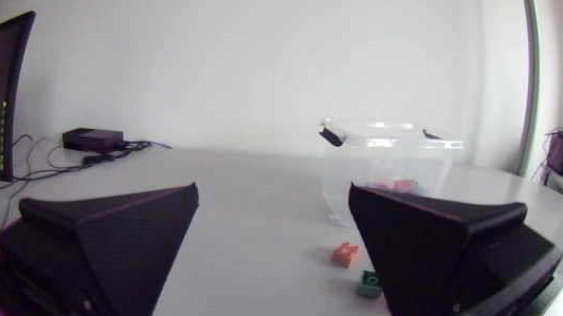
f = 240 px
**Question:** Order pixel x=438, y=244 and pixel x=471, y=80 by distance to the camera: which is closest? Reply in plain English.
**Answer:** Pixel x=438, y=244, it seems.

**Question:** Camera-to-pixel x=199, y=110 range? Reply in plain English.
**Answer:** Approximately 76.5 cm.

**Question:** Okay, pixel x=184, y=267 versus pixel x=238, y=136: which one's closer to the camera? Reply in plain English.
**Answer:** Looks like pixel x=184, y=267.

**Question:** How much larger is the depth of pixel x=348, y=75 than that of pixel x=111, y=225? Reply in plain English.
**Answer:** Pixel x=348, y=75 sits 70.2 cm further back.

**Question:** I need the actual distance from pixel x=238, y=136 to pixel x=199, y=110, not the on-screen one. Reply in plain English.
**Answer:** roughly 16.2 cm

